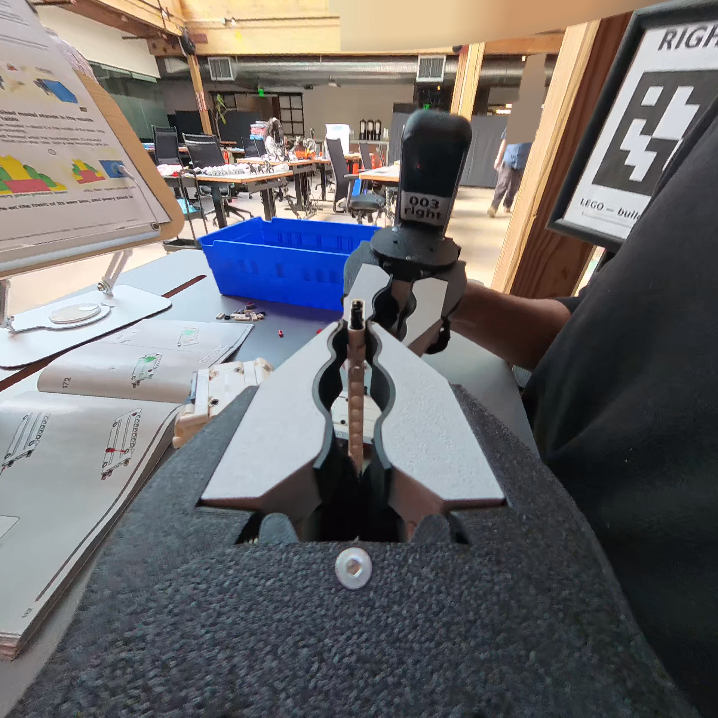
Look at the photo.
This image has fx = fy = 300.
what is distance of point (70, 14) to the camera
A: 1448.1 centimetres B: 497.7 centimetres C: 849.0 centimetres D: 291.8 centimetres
B
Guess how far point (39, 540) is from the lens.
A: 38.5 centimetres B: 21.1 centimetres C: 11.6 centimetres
B
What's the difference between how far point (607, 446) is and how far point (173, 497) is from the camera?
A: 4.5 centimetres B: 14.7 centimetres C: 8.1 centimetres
B
